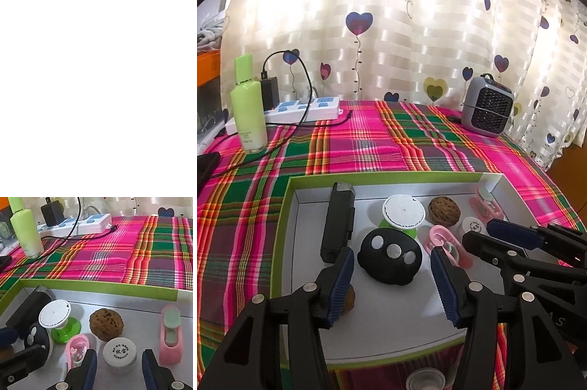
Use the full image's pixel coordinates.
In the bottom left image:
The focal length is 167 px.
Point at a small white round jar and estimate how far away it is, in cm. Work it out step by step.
Location: (120, 354)
Edges: (107, 364), (133, 342)
Size in the image = √((133 − 107)² + (364 − 342)²) = 34 px
Physical size ≈ 2.6 cm
Distance = focal length × physical size ÷ size in the image = 167 × 2.6 ÷ 34 = 12.8 cm
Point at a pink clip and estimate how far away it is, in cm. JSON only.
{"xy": [77, 347], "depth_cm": 13.8}
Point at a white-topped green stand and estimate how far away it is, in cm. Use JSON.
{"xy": [58, 320], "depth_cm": 13.9}
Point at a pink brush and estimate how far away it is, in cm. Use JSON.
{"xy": [170, 338], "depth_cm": 12.6}
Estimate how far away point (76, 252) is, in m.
0.283
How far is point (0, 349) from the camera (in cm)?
14.0
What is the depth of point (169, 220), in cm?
35.4
